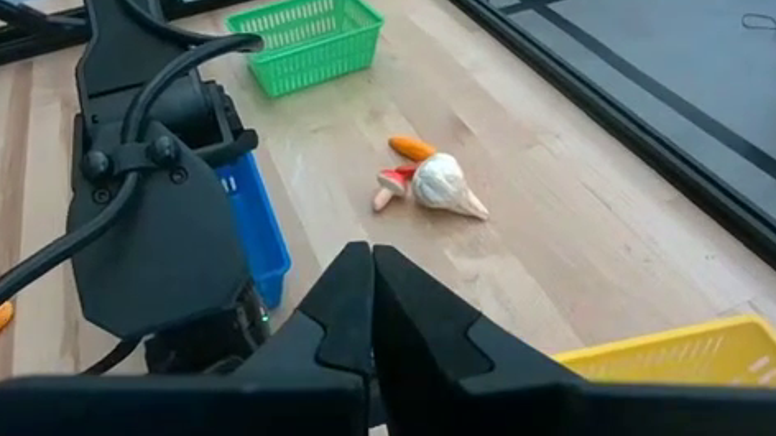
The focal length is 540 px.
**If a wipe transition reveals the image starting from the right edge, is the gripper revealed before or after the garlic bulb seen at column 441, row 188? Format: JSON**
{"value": "after"}

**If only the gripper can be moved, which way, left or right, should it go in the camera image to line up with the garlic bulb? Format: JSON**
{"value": "right"}

